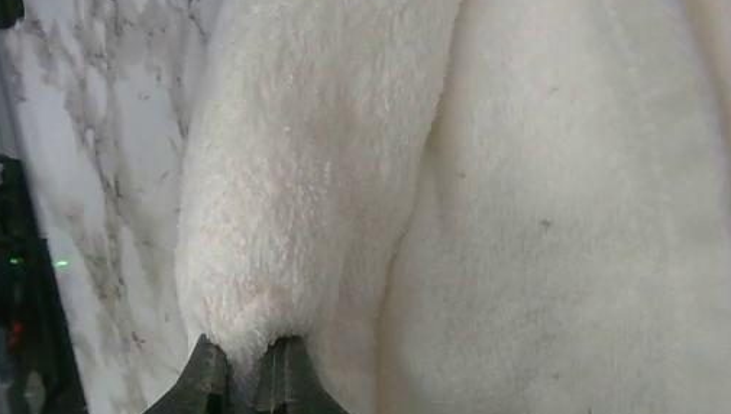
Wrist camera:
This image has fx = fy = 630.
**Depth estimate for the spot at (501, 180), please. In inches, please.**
About 7.0 in from the camera.

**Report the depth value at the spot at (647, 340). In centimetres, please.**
Around 14.8 cm.

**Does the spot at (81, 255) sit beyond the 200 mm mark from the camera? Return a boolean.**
True

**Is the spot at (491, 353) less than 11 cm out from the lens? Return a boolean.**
False

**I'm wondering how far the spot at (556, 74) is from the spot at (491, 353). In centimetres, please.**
That's roughly 7.4 cm.

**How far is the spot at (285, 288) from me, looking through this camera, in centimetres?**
That's 13.4 cm.

